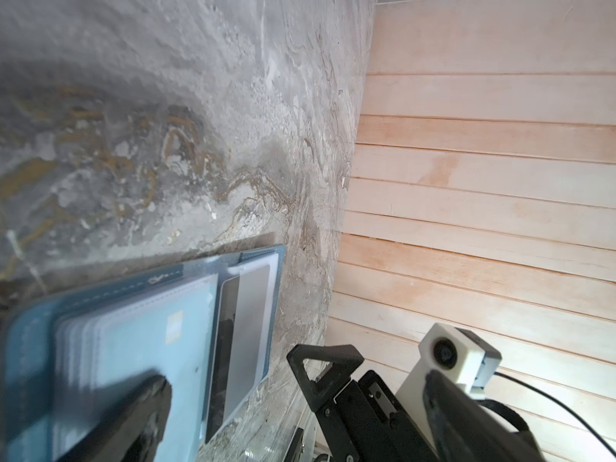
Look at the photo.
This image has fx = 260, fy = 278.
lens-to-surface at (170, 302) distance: 92 mm
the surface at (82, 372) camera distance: 66 mm
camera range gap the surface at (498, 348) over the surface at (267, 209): 369 mm
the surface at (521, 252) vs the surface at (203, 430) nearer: the surface at (203, 430)
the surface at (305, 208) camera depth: 270 mm
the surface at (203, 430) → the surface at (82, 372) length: 88 mm
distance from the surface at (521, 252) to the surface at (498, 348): 193 mm
